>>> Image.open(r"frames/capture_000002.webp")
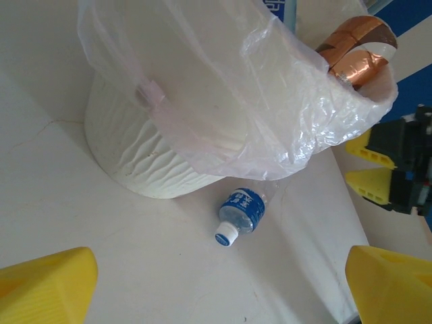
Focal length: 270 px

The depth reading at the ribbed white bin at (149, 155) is 27.9 cm.
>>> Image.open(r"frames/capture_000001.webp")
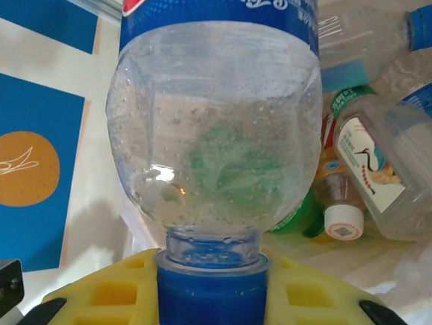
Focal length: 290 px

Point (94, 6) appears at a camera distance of 69.1 cm.
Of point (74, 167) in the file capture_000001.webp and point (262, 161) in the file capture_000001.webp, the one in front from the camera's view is point (262, 161) in the file capture_000001.webp.
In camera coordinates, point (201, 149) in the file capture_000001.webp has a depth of 7.2 cm.
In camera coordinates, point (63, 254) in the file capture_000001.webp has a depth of 68.3 cm.
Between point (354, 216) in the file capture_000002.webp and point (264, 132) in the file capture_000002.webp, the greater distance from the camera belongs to point (354, 216) in the file capture_000002.webp.
